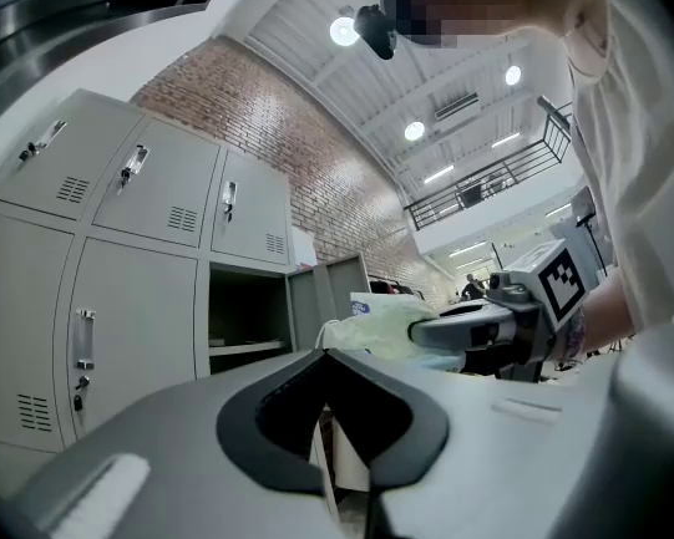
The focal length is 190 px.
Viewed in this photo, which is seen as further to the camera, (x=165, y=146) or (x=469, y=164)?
(x=469, y=164)

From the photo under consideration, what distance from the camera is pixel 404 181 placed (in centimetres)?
546.2

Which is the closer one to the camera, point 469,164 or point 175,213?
point 175,213

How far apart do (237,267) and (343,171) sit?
2529 mm

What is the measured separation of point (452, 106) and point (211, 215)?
6142 mm

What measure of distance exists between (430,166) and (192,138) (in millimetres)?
6492

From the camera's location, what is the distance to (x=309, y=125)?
225.2 cm

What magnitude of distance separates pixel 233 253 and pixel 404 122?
5.532 metres

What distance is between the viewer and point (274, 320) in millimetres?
621

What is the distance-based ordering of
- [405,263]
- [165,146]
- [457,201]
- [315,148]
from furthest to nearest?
[457,201]
[405,263]
[315,148]
[165,146]

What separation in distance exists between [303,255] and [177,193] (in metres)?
0.959

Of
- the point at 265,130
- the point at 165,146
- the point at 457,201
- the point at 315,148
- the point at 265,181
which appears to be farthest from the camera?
the point at 457,201

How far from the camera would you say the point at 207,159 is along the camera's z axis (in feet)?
1.557

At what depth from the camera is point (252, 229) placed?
55.0 centimetres

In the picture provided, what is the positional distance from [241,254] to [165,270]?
0.207m

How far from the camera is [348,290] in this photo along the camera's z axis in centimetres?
53.2

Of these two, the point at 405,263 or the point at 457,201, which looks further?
the point at 457,201

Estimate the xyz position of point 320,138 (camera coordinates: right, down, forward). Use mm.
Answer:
(-214, -1886, 2359)

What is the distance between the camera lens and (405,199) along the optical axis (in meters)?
5.255

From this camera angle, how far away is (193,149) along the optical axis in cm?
43.9

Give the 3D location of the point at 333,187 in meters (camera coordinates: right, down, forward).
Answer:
(-0.037, -0.969, 2.095)

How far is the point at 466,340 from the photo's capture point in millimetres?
154

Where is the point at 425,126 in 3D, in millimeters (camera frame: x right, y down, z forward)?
(2452, -3849, 4096)
